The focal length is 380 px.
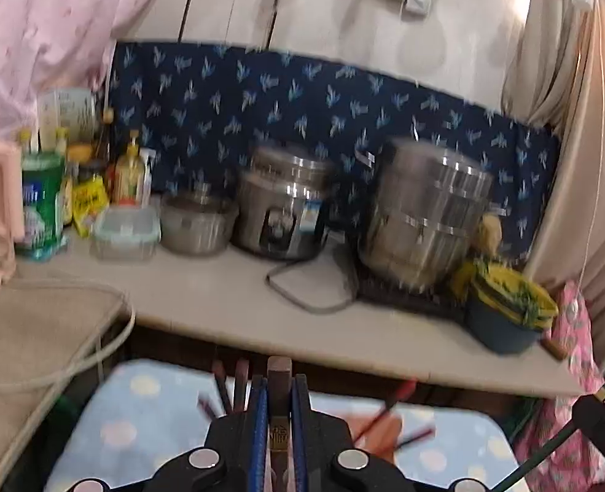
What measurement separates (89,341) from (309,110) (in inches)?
33.53

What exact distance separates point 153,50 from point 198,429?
1.046 metres

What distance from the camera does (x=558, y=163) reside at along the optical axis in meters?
1.008

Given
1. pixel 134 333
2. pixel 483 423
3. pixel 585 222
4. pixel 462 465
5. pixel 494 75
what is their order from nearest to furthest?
pixel 462 465 → pixel 483 423 → pixel 134 333 → pixel 585 222 → pixel 494 75

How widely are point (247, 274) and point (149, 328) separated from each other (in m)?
0.256

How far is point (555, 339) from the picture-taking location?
0.919 m

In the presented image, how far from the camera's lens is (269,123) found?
3.511 feet

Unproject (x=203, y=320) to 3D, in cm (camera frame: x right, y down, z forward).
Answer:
(-17.3, 12.8, 63.4)

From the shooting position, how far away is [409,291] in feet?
2.778

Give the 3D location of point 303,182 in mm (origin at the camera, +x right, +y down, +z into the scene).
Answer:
(2, -148, 863)

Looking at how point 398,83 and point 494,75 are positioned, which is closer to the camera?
point 398,83

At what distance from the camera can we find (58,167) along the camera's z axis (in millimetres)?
631

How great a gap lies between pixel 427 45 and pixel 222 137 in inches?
28.99

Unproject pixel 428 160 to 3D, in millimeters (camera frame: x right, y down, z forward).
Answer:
(263, -183, 748)

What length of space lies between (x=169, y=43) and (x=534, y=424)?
151.6 centimetres

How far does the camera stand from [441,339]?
780mm

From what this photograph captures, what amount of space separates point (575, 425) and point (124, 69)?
1.281 m

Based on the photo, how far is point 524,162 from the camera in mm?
1032

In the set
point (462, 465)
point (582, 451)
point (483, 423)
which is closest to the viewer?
point (462, 465)

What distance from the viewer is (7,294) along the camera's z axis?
19.29 inches

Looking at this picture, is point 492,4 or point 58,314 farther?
point 492,4

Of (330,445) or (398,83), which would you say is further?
(398,83)

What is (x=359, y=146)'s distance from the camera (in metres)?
1.088
